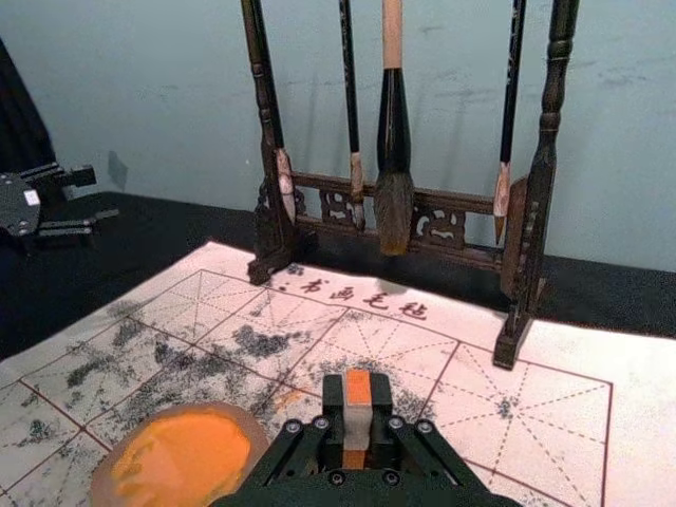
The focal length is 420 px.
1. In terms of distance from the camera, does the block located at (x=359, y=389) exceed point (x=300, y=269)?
no
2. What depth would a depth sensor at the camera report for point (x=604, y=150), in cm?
36.2
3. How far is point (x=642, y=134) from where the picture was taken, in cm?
34.3
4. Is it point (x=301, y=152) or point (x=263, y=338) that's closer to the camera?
point (x=263, y=338)
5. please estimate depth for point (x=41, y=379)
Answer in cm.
33.6
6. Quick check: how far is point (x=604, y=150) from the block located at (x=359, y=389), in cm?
34.2
